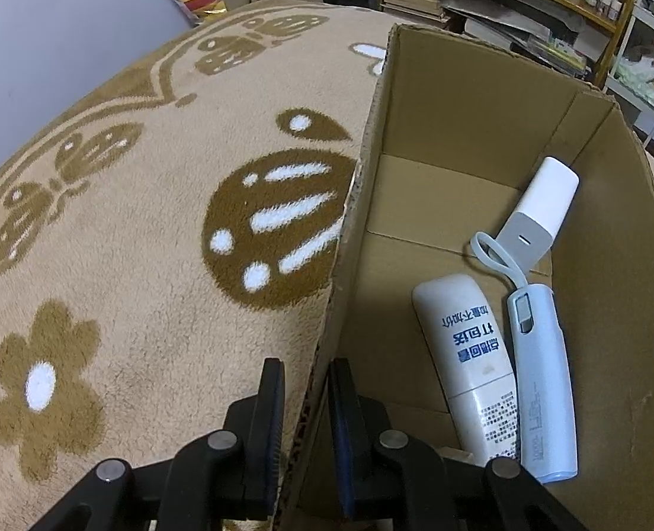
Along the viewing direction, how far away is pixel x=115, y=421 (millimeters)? About 168 mm from the camera.
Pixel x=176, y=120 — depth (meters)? It's about 0.287 m away.
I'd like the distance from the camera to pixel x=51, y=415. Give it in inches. The depth is 6.5 in.
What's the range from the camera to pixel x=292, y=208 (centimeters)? 23.4 cm from the camera.
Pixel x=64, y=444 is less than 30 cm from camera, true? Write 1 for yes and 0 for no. 1
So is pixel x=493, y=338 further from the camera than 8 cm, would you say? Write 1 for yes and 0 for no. 1
